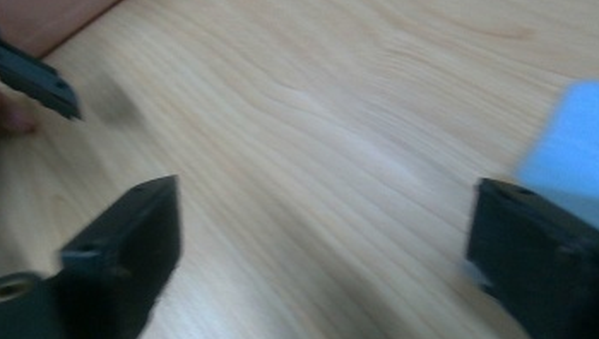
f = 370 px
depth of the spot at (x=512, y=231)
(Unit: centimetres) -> 8.0 cm.
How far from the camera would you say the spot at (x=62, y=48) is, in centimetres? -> 25.3 cm.
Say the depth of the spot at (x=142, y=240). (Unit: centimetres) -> 7.4 cm.
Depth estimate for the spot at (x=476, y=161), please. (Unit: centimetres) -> 15.7 cm.
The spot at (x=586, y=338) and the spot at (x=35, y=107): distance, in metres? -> 0.281 m.
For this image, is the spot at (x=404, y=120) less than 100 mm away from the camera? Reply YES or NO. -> NO.
